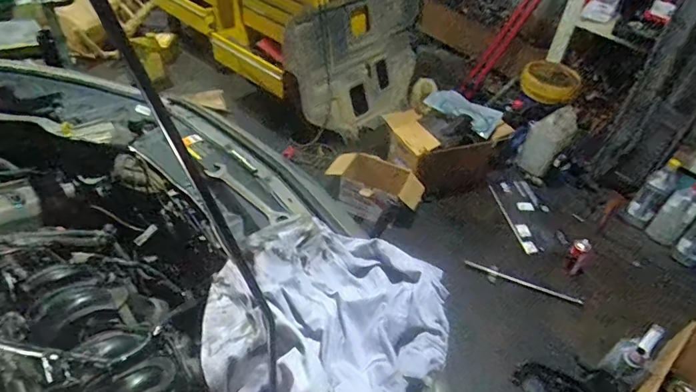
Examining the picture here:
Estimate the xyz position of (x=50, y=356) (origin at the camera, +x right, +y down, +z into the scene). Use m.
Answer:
(-0.396, 0.213, 0.608)

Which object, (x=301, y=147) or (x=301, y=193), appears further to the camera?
(x=301, y=147)

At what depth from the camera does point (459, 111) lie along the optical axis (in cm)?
209.3

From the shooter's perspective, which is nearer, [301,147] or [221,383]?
[221,383]

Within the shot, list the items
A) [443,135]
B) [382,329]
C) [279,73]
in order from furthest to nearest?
[279,73] → [443,135] → [382,329]

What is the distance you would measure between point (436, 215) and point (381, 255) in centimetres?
159.7

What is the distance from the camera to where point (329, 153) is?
8.548 ft

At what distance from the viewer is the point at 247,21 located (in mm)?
2698

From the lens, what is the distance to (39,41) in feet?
6.84

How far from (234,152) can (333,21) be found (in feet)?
5.60

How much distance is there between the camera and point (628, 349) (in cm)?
141.9

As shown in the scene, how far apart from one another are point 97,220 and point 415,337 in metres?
0.97

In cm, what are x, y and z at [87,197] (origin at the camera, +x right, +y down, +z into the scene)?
(-67.9, 0.4, 119.2)

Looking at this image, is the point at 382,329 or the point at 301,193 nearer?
the point at 382,329

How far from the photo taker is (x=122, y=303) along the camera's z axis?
28.81 inches

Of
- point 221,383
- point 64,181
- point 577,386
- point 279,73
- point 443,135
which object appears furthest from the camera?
point 279,73

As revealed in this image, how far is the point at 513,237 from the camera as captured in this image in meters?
2.15

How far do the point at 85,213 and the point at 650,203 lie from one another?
2429mm

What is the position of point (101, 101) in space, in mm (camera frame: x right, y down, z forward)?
(-600, -232, 1113)

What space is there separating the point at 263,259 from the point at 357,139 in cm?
191.3

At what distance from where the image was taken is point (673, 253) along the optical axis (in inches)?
85.50

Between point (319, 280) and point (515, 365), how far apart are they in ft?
3.80

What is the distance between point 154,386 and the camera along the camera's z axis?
0.65 m
